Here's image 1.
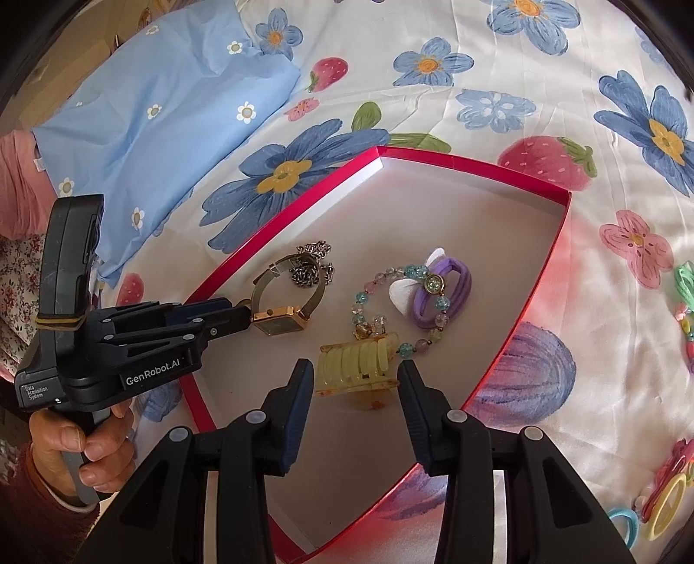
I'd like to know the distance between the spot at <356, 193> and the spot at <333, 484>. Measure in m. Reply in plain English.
About 0.252 m.
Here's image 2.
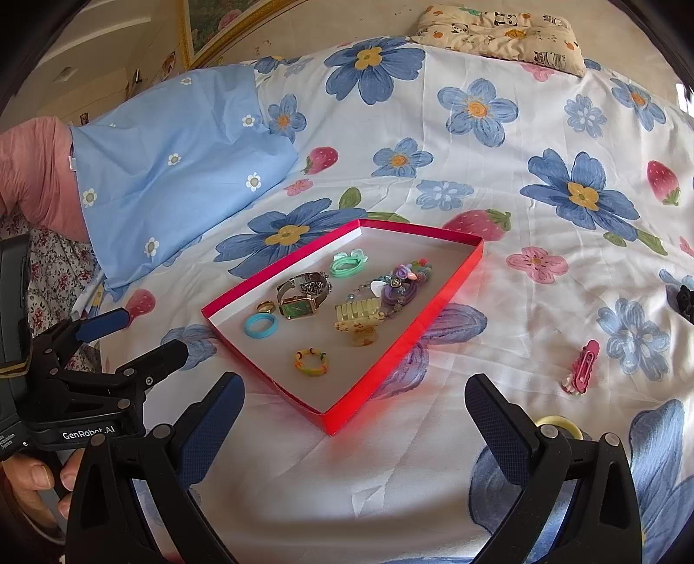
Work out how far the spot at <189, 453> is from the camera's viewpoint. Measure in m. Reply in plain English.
I'd say 0.055 m.
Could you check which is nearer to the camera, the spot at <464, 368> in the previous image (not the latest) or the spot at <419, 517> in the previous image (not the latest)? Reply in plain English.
I'd say the spot at <419, 517> in the previous image (not the latest).
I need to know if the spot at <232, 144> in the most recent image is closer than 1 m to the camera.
yes
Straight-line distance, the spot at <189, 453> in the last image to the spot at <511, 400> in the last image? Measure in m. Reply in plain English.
Estimated: 0.185 m.
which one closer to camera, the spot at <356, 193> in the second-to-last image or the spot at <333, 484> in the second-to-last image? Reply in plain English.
The spot at <333, 484> in the second-to-last image is the nearer one.
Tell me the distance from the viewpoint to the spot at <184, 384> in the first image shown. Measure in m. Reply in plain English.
I'd estimate 0.159 m.
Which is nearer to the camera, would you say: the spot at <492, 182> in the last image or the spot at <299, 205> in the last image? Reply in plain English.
Pretty sure it's the spot at <492, 182> in the last image.
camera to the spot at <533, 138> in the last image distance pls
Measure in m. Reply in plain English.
About 0.403 m.
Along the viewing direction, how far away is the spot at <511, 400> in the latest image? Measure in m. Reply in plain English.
The depth is 0.151 m.
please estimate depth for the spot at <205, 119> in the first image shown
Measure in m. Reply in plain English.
The camera is 0.405 m from the spot at <205, 119> in the first image shown.
